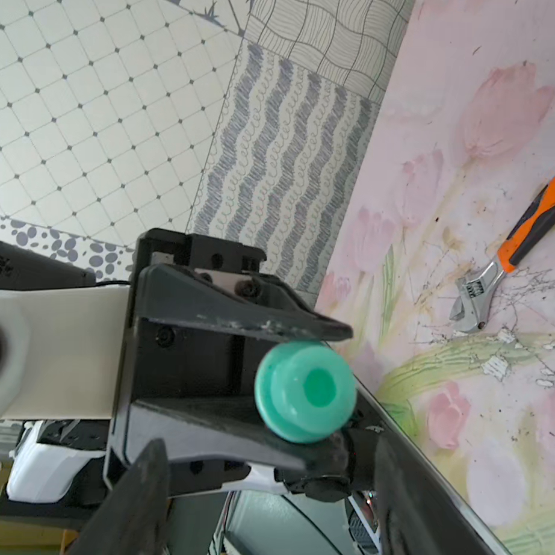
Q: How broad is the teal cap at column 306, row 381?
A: 25 millimetres
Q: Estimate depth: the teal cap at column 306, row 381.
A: 95 millimetres
